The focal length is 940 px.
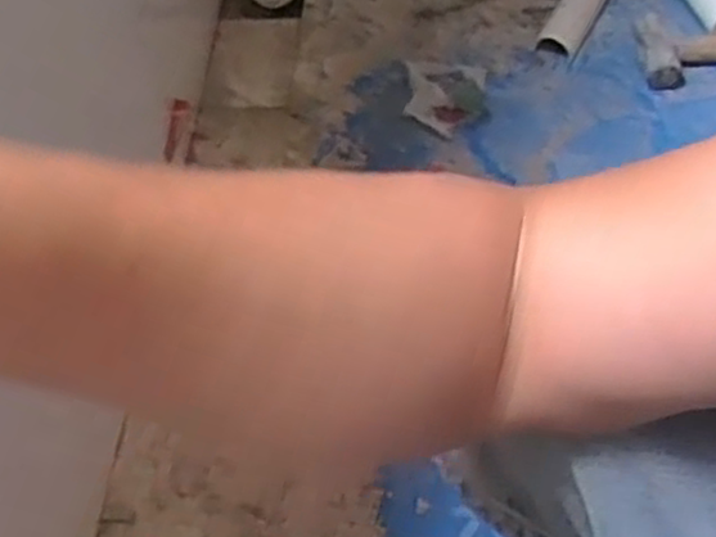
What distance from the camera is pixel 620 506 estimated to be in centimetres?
35.1

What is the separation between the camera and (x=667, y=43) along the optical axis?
1070 mm

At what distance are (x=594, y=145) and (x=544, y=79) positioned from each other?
0.12 metres

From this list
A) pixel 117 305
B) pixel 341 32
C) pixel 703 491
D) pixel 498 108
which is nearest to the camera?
pixel 117 305

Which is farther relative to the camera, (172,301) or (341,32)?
(341,32)

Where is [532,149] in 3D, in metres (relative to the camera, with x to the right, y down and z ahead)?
(0.195, -0.133, 1.036)

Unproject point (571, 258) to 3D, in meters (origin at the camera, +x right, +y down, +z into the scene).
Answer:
(0.070, -0.003, 0.306)

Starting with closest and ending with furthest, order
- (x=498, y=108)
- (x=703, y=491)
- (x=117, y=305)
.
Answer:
1. (x=117, y=305)
2. (x=703, y=491)
3. (x=498, y=108)

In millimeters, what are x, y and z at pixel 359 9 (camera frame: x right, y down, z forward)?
(2, -325, 1168)

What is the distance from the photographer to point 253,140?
1043 millimetres

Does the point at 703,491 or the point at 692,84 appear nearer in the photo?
the point at 703,491

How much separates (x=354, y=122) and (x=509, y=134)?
6.89 inches

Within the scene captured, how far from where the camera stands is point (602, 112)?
1.04 m

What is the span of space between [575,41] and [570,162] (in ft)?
0.61

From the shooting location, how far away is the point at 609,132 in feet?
3.39

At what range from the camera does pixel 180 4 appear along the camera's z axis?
1207mm

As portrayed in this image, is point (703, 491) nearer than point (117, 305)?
No

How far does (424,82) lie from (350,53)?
0.386 ft

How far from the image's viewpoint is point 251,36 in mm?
1151

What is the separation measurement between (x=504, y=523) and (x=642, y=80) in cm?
75.6

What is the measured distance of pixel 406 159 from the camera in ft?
3.42

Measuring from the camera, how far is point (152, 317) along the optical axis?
23.9 cm

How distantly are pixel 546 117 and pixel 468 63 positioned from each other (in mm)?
132
